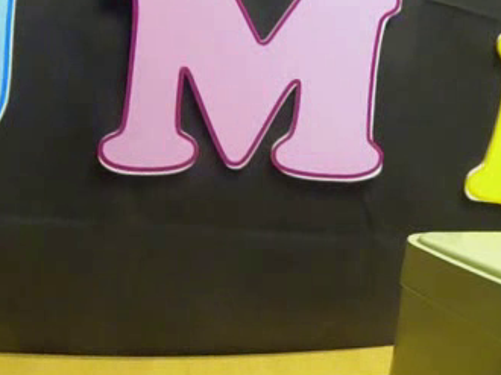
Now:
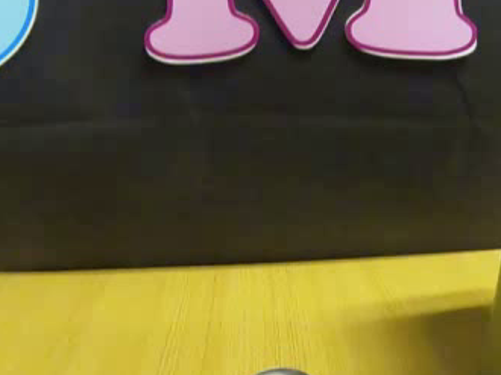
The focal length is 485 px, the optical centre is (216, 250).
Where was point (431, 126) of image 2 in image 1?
[336, 237]
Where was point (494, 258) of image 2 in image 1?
[386, 353]
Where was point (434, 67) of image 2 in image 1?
[344, 188]
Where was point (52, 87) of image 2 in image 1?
[7, 179]
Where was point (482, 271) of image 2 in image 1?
[376, 364]
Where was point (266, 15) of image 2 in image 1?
[205, 136]
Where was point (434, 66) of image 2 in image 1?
[344, 187]
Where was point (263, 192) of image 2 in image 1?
[184, 290]
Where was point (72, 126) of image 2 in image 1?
[19, 217]
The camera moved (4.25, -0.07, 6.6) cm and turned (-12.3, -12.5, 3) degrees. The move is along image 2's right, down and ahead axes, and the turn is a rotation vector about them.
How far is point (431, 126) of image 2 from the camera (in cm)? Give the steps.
Same point in image 1: (336, 237)
Lens distortion: too large to triangulate
Estimated depth ~ 51.8 cm
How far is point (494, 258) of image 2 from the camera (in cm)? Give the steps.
Same point in image 1: (386, 353)
Lens distortion: too large to triangulate
Estimated depth ~ 64.4 cm
